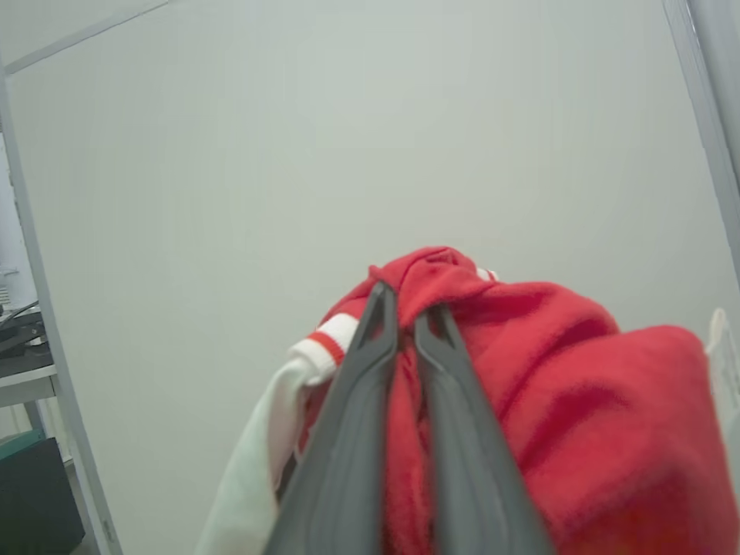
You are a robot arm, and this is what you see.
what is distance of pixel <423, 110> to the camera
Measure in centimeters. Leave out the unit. 47.4
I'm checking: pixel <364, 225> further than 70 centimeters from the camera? no
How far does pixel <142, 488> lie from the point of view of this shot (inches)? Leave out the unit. 24.2
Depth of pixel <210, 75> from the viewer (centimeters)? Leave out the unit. 53.3
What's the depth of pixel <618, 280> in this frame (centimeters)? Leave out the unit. 43.5
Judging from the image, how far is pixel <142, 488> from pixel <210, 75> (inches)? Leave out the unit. 24.5
